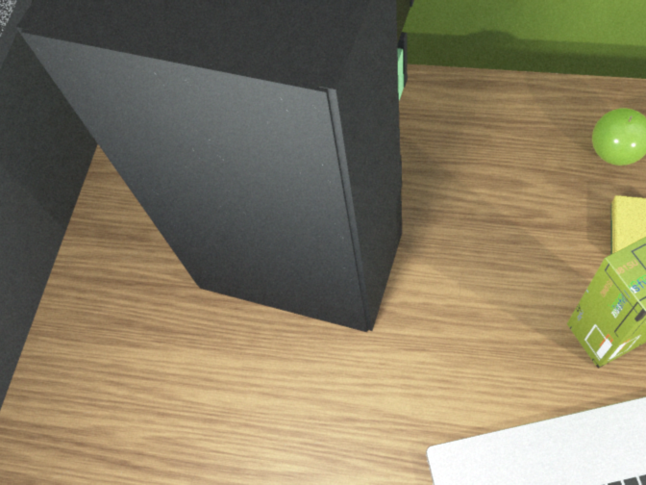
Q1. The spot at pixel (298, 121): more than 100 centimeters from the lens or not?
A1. no

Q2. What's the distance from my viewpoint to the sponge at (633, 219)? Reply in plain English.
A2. Depth: 92.6 centimeters.

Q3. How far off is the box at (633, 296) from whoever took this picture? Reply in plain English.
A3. Its depth is about 69.8 centimeters.

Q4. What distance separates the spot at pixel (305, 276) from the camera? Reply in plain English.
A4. I'd say 81.1 centimeters.

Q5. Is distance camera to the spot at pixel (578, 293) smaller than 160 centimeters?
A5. yes

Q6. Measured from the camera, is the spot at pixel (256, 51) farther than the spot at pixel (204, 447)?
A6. no

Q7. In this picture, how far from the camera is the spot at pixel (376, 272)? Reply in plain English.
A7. Somewhere near 84.1 centimeters.

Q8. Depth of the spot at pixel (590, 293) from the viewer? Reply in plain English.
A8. Around 78.7 centimeters.

